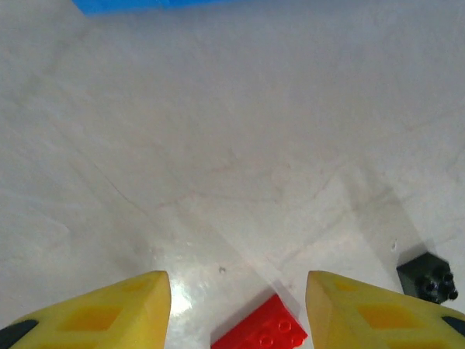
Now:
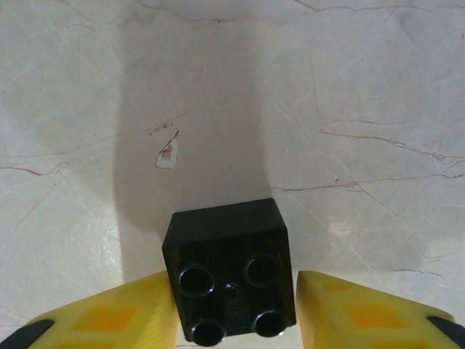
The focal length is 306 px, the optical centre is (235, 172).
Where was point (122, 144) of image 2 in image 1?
[379, 248]
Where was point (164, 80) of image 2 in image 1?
[390, 223]
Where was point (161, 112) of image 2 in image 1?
[390, 233]
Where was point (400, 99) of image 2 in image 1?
[462, 204]
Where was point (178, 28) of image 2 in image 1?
[392, 206]
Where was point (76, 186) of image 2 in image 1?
[365, 268]
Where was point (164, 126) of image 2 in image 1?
[391, 238]
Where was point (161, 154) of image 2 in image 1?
[391, 247]
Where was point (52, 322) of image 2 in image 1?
on the gripper
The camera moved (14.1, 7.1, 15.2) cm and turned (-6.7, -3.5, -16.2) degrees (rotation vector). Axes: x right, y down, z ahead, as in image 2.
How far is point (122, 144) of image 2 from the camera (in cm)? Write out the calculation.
Same point in image 1: (379, 248)
Lens distortion: small
Corrected for the turn = (379, 248) rotated by (6.7, 3.5, 16.2) degrees = (375, 252)
Parallax in x = 375 - 122 = 253 px
Pixels from centre = 375 - 235 = 140 px
Depth = (focal length × move right - pixels from centre × move ahead) / parallax = (306 × 14.1 - 140 × 15.2) / 253 = (4314.6 - 2128) / 253 = 2186.6 / 253 = 8.6 cm
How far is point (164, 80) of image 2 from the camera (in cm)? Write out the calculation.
Same point in image 1: (390, 223)
Lens distortion: small
Corrected for the turn = (390, 223) rotated by (6.7, 3.5, 16.2) degrees = (395, 232)
Parallax in x = 395 - 164 = 231 px
Pixels from centre = 395 - 235 = 160 px
Depth = (focal length × move right - pixels from centre × move ahead) / parallax = (306 × 14.1 - 160 × 15.2) / 231 = (4314.6 - 2432) / 231 = 1882.6 / 231 = 8.1 cm
